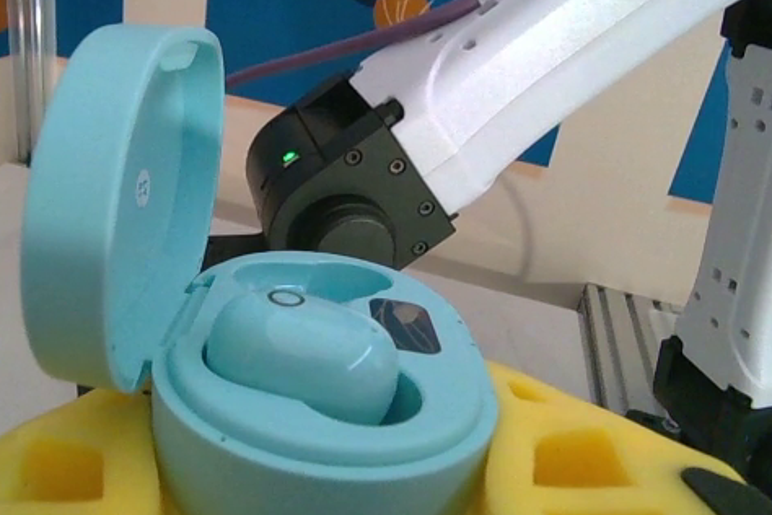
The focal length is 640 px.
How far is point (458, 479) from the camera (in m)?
0.063
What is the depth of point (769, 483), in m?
0.354
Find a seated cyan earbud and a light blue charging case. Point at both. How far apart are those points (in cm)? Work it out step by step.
Seated cyan earbud: at (311, 351), depth: about 6.6 cm
Light blue charging case: at (272, 478), depth: about 5.8 cm
Gap in the image plane: about 1.0 cm
Depth gap = 6.6 - 5.8 = 0.8 cm
Distance = sqrt(gap in the image plane^2 + depth gap^2) = sqrt(1.0^2 + 0.8^2) = 1.3 cm
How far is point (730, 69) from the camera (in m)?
0.316
